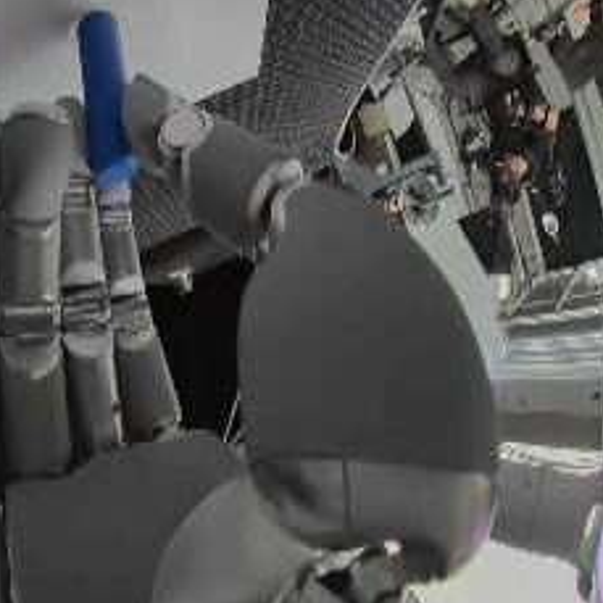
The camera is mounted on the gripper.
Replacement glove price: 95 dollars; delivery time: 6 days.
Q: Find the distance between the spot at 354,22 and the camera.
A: Its depth is about 21.0 cm.
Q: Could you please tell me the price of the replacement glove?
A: 95 dollars
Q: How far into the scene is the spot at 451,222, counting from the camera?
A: Looks like 287.2 cm.
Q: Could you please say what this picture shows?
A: A grey robotic hand holds a blue cylindrical object near its fingertips, with a cluttered room in the background.
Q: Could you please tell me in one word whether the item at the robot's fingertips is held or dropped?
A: Held
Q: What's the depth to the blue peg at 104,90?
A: It's 9.2 cm away.
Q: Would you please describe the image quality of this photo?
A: The image is somewhat soft and low in resolution, with blurry detail in the background.
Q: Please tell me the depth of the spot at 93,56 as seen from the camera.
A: That's 9.2 cm.
